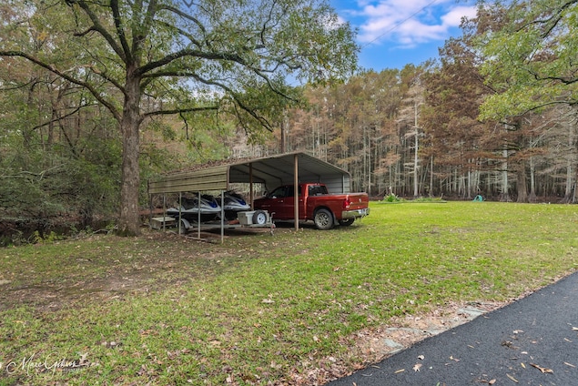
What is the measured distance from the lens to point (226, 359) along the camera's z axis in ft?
8.29

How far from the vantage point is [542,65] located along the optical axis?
10.4 metres

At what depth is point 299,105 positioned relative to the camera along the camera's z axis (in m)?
9.64

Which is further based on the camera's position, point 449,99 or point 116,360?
point 449,99

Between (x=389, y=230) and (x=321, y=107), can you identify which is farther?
(x=321, y=107)

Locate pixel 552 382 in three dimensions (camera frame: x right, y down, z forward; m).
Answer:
(2.00, 1.44, 2.18)

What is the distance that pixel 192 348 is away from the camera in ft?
8.83

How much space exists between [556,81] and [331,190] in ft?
31.2

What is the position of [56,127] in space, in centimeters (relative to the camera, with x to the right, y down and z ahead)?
(-1123, -315, 1378)

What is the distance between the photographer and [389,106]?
117ft

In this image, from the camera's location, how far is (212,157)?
2473cm

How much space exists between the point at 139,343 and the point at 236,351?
3.20 ft

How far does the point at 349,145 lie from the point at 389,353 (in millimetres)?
39660

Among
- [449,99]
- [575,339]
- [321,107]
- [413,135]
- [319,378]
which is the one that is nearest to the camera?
[319,378]

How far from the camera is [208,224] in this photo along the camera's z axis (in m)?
10.5

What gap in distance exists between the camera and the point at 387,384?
87.7 inches

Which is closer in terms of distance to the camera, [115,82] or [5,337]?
[5,337]

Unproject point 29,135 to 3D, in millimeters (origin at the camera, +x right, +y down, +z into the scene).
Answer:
(-9681, -2161, 10629)

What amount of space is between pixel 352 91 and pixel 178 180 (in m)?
34.6

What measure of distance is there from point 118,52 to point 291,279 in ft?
30.0

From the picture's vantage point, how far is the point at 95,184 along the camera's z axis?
1130 centimetres

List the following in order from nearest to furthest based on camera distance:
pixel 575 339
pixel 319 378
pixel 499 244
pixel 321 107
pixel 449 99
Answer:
1. pixel 319 378
2. pixel 575 339
3. pixel 499 244
4. pixel 449 99
5. pixel 321 107

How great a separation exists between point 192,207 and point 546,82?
13.9 meters
